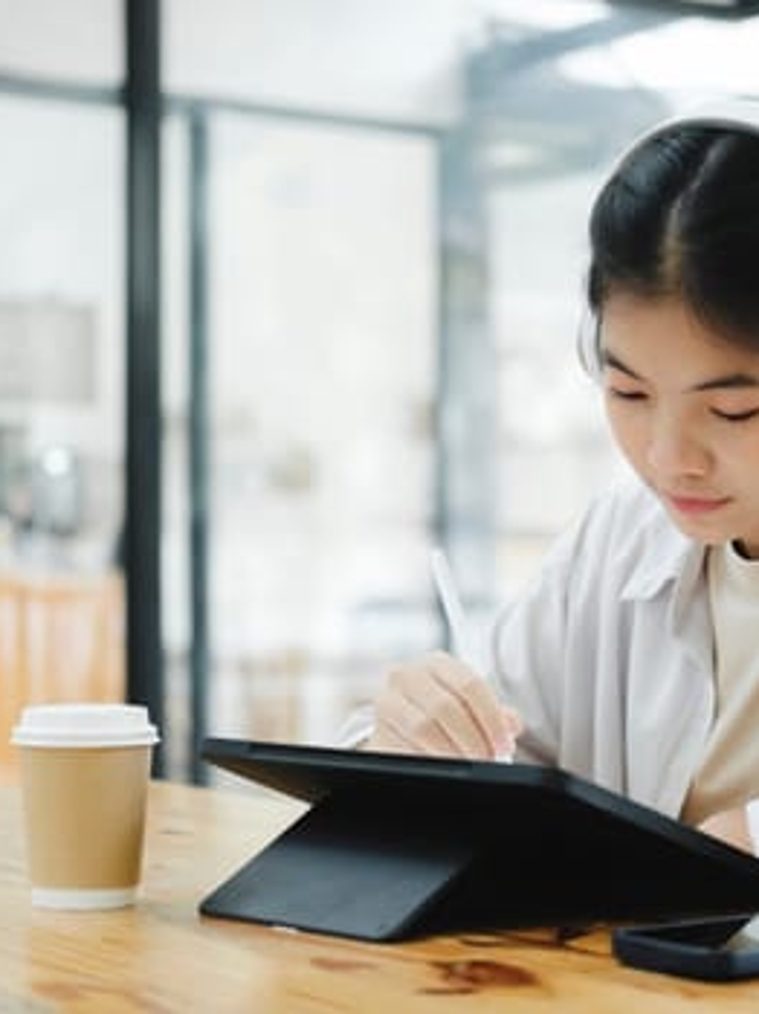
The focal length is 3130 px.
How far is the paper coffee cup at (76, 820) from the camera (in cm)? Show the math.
Endpoints: (85, 703), (85, 909)
True span ≈ 11.0 cm
Span in the image = 909 - 703 = 206 px
Depth = focal length · true span / span in the image = 3130 · 11.0 / 206 = 167.1 cm
